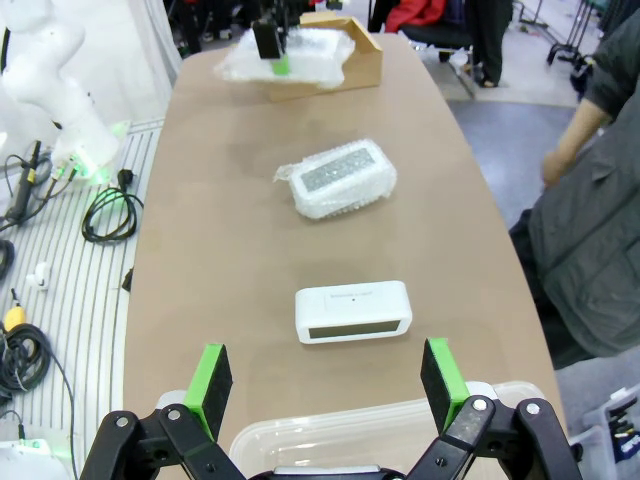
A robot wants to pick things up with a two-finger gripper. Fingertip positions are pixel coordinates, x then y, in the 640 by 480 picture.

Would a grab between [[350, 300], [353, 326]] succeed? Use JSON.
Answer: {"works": false, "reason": "too_narrow"}

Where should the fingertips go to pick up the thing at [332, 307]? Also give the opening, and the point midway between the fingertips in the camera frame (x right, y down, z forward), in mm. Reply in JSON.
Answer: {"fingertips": [[347, 280], [356, 349]], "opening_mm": 89, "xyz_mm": [37, 79, 435]}

